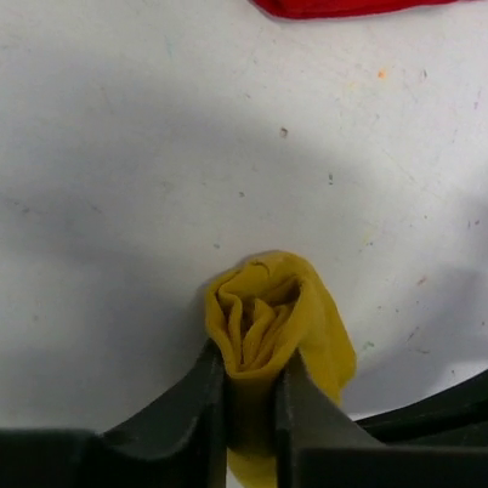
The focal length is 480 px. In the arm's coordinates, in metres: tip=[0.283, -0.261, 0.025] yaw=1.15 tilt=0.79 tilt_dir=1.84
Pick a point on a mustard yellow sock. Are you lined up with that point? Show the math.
Mustard yellow sock: at (270, 308)
Spot straight below the gripper: (231, 332)
Gap right in the image ≈ 0.002 m
Gap up in the image ≈ 0.015 m
Image right, in the arm's axes = (cos(yaw), sin(yaw)) = (cos(1.15), sin(1.15)) = (0.408, 0.913)
Image up, in the arm's axes = (-sin(yaw), cos(yaw)) = (-0.913, 0.408)
Move = gap right × image right + gap up × image up = 0.002 × (0.408, 0.913) + 0.015 × (-0.913, 0.408) = (-0.013, 0.008) m
Goal = tip + move = (0.283, -0.261) + (-0.013, 0.008) = (0.270, -0.253) m
Length of the move = √((-0.013)² + 0.008²) = 0.015 m
Lined up (within 0.02 m)? 0.015 < 0.02, so yes
